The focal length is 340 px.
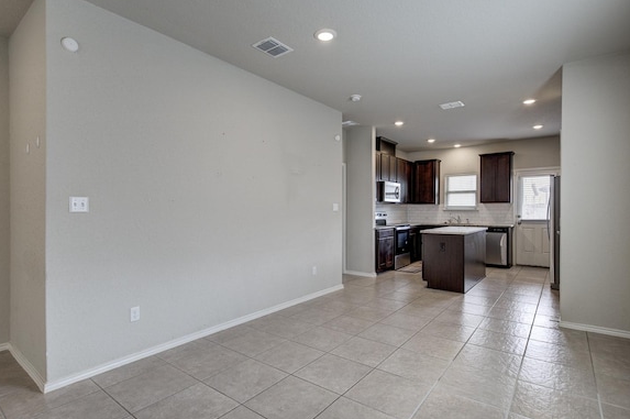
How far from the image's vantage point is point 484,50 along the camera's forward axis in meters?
3.30

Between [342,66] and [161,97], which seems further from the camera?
[342,66]

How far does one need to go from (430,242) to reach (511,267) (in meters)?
3.20

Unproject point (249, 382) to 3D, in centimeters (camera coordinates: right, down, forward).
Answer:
(-49, 129, 256)

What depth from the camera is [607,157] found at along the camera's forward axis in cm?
336

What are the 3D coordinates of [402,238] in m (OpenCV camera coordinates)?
(1.93, 0.63, 7.40)

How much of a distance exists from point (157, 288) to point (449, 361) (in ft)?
8.62

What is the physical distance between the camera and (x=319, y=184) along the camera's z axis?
5.08m

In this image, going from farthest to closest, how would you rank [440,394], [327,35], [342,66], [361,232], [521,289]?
[361,232] → [521,289] → [342,66] → [327,35] → [440,394]

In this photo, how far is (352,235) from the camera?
6545 millimetres

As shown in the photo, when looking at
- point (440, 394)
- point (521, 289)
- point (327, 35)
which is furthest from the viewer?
point (521, 289)

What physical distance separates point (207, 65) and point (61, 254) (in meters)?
2.20

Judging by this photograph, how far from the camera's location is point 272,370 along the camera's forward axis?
275cm

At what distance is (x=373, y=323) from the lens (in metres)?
3.80

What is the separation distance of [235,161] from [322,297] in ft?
7.76

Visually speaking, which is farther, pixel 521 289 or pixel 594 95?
pixel 521 289

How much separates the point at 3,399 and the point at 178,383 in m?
1.12

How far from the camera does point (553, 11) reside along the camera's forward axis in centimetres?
264

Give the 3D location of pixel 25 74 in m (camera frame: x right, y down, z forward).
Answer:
(-2.37, -1.11, 2.84)

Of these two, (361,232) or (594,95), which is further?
(361,232)

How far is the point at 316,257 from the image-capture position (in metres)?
5.01

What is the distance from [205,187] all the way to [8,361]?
2.20 meters

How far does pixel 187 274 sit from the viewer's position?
3.35m
